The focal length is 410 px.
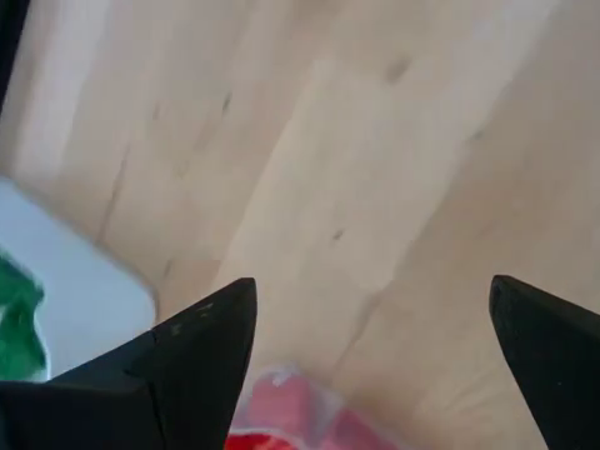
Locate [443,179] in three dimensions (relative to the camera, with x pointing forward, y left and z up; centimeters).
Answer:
(20.4, -7.4, 2.4)

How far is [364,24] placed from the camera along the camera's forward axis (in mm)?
211

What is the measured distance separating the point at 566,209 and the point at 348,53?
137mm

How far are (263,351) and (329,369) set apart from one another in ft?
0.145

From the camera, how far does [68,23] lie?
0.941ft

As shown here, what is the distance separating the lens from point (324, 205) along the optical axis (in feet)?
0.756

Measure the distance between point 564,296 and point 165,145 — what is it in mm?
246

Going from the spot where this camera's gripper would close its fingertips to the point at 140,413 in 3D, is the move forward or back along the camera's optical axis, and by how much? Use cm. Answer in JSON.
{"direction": "back", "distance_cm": 5.1}

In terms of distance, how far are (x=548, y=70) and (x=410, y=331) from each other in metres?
0.148

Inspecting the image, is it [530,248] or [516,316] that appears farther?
[530,248]

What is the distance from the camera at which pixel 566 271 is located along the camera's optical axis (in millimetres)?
186

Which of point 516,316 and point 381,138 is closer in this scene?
point 516,316

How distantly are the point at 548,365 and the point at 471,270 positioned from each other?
0.437 feet

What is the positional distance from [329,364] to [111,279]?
15.6 centimetres

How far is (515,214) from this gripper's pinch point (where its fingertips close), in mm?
124

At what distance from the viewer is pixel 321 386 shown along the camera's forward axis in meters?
0.244

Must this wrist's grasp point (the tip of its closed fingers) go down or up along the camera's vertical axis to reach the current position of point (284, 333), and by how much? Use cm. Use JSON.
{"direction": "down", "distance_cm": 4.6}

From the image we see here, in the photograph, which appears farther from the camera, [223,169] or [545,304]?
[223,169]

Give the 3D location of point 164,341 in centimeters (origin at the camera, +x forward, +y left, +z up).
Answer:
(7.1, 2.3, -2.0)

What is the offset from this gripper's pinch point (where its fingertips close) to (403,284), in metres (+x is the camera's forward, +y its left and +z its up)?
(0.110, -0.037, -0.013)

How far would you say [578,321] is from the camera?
71 mm

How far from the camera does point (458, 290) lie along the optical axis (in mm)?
207

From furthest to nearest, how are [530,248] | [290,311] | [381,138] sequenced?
[290,311] → [381,138] → [530,248]

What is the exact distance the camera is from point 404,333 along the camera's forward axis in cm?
22.1

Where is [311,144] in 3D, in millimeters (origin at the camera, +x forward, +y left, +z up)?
(229, -7, 45)

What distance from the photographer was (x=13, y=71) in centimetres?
31.1

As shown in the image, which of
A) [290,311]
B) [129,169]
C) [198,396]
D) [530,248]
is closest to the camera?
[198,396]
